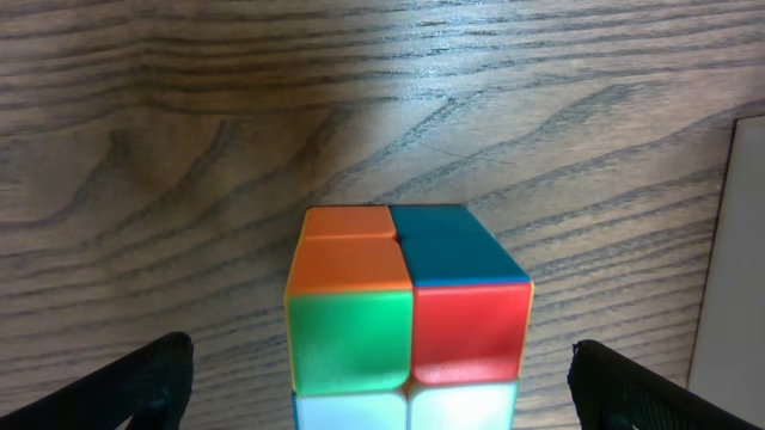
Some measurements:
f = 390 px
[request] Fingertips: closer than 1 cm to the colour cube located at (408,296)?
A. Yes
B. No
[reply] B.
